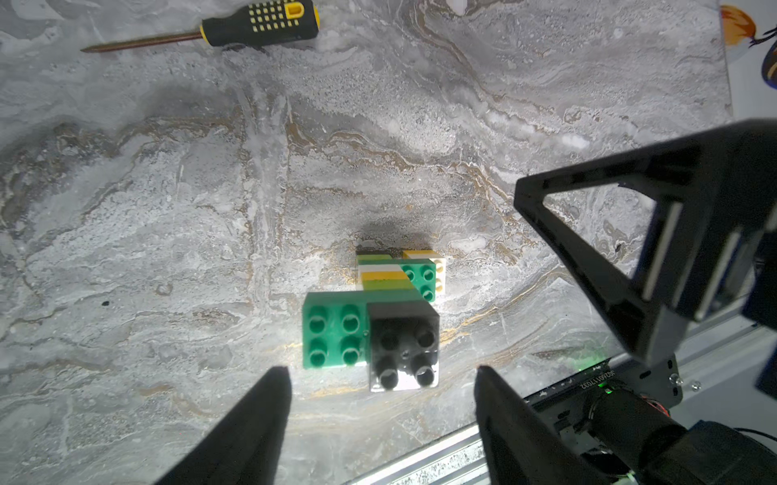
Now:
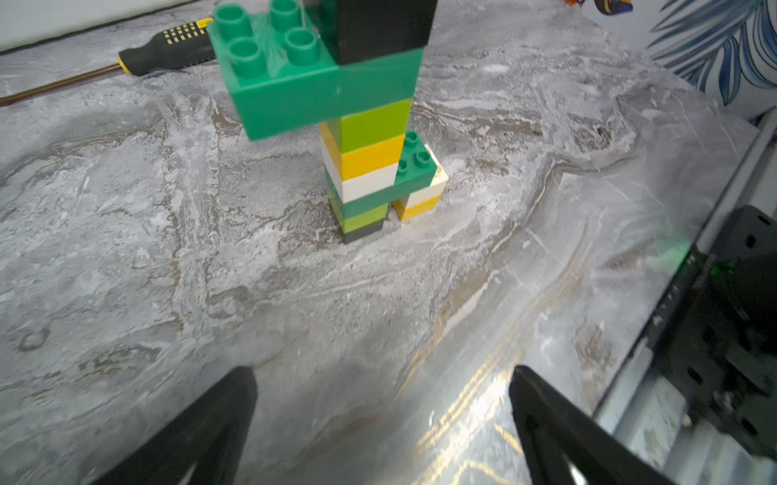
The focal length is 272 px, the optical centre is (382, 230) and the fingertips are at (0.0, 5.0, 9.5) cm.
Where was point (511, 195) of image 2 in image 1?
[505, 284]
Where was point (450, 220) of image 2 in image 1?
[450, 289]
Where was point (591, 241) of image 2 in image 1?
[539, 335]
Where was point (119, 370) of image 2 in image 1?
[216, 322]
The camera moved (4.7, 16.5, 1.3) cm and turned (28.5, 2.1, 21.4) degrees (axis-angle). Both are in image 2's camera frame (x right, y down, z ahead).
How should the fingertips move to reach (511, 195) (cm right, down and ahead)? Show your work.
Match in image 1: (505, 284)
Lens distortion: small
Without the rotation = (505, 284) rotated by (-28.5, -2.1, -21.4) degrees = (559, 384)
Shift in y = 384 - 195 = 189 px
Pixels from centre = 384 - 230 = 154 px
Depth = (focal length * move down - pixels from centre * move ahead) / shift = (272 * 16.5 - 154 * 1.3) / 189 = (4488 - 200.2) / 189 = 4287.8 / 189 = 22.7 cm
Right of the camera ≈ 10.8 cm
Down from the camera ≈ -2.7 cm
From the fingertips = (right, down, depth) - fingertips = (10.8, -2.7, 22.7) - (0.0, 5.0, 9.5) = (10.8, -7.7, 13.2) cm
Between the fingers? no
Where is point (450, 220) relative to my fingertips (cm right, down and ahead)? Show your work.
Match in image 1: (450, 289)
Lens distortion: small
Without the rotation = (450, 289) rotated by (-28.5, -2.1, -21.4) degrees = (505, 419)
Shift in y = 419 - 220 = 199 px
Pixels from centre = 419 - 230 = 189 px
Depth = (focal length * move down - pixels from centre * move ahead) / shift = (272 * 16.5 - 189 * 1.3) / 199 = (4488 - 245.7) / 199 = 4242.3 / 199 = 21.3 cm
Right of the camera = (x - centre x) * depth / focal length = (450 - 382) * 21.3 / 272 = 5.3 cm
Down from the camera = (y - centre y) * depth / focal length = (220 - 230) * 21.3 / 272 = -0.8 cm
From the fingertips = (right, down, depth) - fingertips = (5.3, -0.8, 21.3) - (0.0, 5.0, 9.5) = (5.3, -5.8, 11.8) cm
Between the fingers? no
